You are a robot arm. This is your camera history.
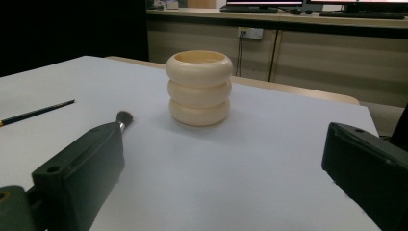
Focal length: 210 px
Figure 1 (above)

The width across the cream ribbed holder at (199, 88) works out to 0.097 meters.
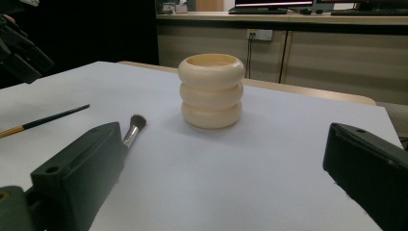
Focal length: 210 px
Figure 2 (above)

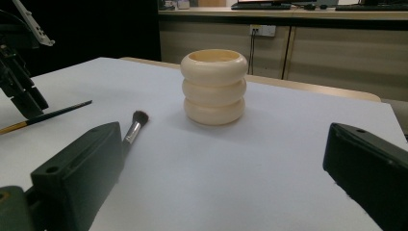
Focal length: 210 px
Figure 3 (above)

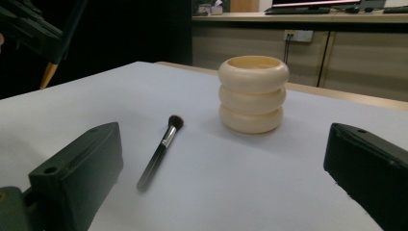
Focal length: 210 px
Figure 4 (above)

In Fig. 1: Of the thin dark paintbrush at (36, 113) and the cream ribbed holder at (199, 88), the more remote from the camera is the thin dark paintbrush.
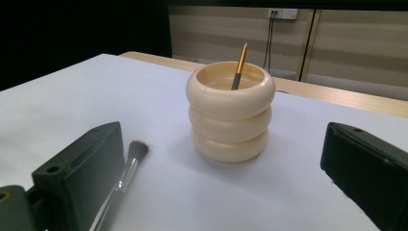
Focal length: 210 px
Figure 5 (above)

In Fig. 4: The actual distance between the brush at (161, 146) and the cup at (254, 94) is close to 0.146 meters.
